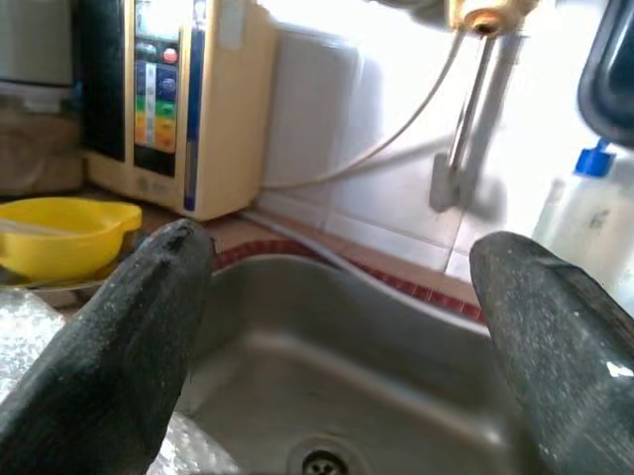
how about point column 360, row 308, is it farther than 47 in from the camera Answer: No.
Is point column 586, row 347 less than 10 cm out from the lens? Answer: Yes.
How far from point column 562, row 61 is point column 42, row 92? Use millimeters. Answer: Around 618 mm, point to point.
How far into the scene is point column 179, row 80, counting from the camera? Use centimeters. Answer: 46.6 cm, roughly.
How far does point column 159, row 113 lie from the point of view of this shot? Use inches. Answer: Somewhere near 19.3 in.
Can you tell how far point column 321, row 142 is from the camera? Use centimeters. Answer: I'd estimate 58.6 cm.
